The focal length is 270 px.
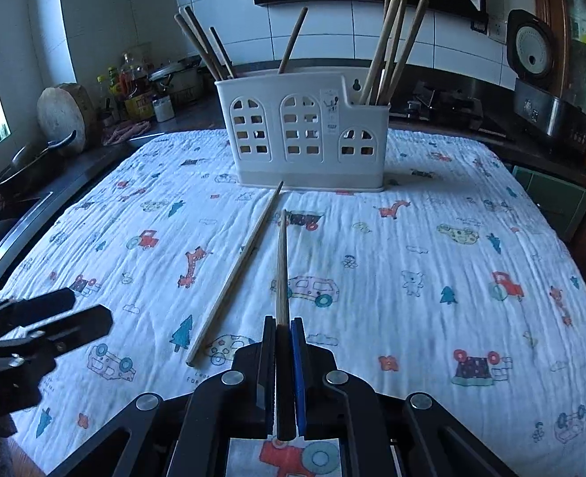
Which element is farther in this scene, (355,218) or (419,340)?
(355,218)

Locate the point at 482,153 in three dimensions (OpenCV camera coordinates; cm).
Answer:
(37.1, -17.1, 42.4)

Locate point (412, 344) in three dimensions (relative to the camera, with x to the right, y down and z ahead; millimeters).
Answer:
(85, 72, 170)

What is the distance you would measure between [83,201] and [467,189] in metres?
0.631

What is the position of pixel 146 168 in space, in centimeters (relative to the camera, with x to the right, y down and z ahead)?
(-28.0, -14.0, 46.2)

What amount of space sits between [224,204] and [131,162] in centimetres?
34.6

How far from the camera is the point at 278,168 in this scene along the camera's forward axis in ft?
1.069

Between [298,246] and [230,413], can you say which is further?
[298,246]

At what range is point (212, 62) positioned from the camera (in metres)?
0.250

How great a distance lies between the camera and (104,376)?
0.514ft

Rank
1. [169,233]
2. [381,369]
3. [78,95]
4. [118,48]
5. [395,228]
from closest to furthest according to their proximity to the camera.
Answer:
[381,369] → [395,228] → [169,233] → [78,95] → [118,48]

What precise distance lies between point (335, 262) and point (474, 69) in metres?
1.171

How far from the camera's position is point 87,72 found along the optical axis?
699 millimetres

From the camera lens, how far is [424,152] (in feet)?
1.359

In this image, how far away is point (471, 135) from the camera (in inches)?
22.30

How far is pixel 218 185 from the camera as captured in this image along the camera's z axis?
1.197 feet

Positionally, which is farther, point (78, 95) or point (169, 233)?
point (78, 95)

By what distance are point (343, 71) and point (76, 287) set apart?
0.398 metres

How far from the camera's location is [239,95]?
0.898 feet

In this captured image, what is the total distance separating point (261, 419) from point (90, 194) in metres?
0.541

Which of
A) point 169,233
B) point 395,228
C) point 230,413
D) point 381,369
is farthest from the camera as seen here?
point 169,233

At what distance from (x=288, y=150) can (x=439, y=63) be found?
1008 mm

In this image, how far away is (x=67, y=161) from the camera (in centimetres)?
71.5
